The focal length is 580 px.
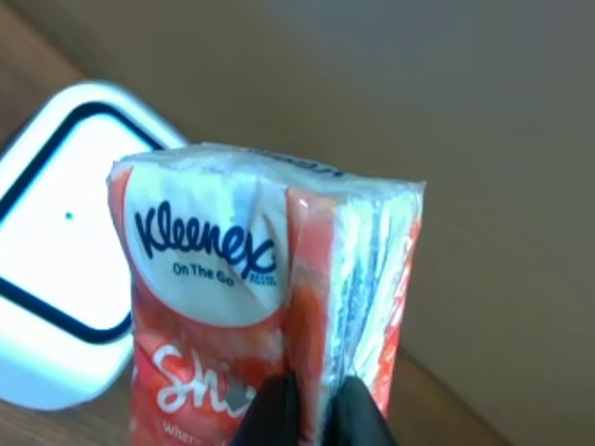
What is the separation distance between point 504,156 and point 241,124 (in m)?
0.15

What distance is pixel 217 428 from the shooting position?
0.352 feet

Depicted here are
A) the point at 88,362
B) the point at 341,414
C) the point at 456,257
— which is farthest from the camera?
the point at 456,257

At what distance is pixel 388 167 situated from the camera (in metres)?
0.33

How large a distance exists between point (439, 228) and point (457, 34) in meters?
0.14

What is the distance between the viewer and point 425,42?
25.4 cm

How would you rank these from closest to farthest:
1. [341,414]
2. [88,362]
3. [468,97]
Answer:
1. [341,414]
2. [88,362]
3. [468,97]

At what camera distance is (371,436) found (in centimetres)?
7.2

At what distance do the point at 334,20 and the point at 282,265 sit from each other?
19.8 cm

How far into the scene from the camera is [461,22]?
24.1 cm

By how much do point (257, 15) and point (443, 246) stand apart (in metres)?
0.19

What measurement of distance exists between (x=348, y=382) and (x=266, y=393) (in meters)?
0.01

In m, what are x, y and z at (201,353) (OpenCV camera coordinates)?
(-0.017, 0.023, 0.104)

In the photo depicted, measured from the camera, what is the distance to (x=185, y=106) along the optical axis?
0.34 meters

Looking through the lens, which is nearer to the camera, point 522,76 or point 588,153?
point 522,76

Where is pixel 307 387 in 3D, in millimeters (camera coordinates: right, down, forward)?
(2, 24, 87)

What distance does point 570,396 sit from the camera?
48.5 centimetres

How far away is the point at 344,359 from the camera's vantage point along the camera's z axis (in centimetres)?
8.9

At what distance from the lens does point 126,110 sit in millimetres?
246

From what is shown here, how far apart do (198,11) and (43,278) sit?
0.14m

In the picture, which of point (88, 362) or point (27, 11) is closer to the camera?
point (88, 362)

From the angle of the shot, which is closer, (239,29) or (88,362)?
(88,362)

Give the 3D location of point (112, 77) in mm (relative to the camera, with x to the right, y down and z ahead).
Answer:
(-107, -84, 335)
